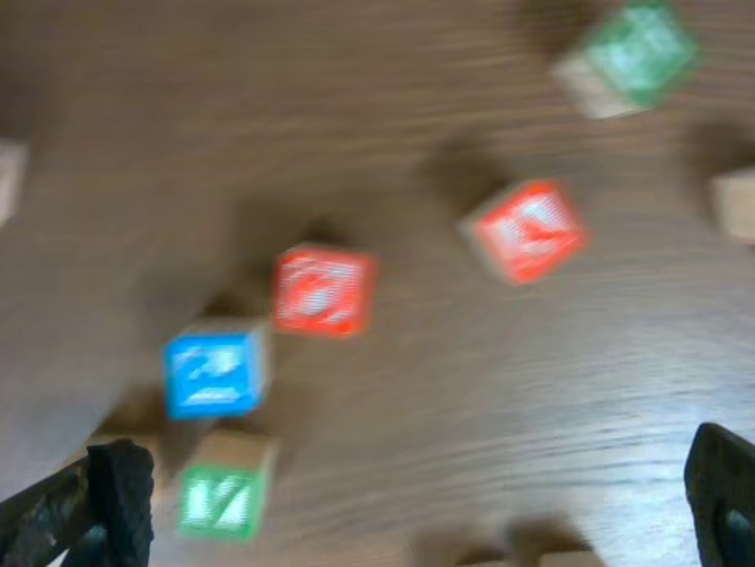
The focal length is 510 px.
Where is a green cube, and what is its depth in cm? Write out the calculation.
Position in the image: (620, 71)
Endpoints: (599, 28), (662, 98)
Span in the image = sqrt((662 - 599)^2 + (98 - 28)^2) = 94 px
True span ≈ 3.6 cm
Distance from the camera = focal length * true span / span in the image = 510 * 3.6 / 94 = 19.5 cm
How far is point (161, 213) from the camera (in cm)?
21.3
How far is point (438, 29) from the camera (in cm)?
21.1
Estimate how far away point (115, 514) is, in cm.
8.3
